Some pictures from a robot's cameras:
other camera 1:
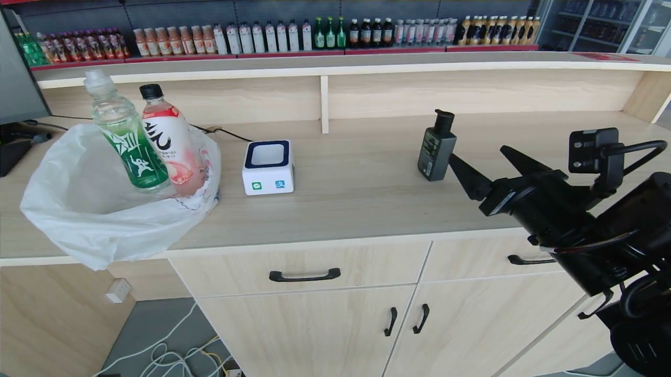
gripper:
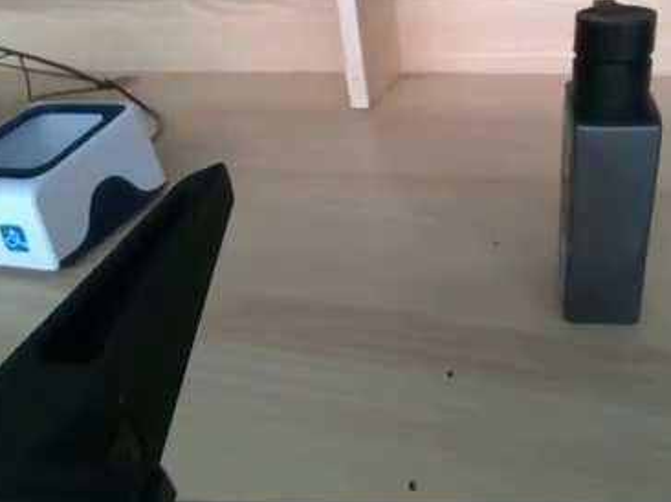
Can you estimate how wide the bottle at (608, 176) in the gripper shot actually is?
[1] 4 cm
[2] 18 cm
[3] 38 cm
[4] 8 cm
[1] 4 cm
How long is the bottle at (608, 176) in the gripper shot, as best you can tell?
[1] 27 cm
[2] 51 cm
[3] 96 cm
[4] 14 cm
[4] 14 cm
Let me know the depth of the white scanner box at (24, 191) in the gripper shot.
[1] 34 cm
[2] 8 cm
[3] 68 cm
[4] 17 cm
[1] 34 cm
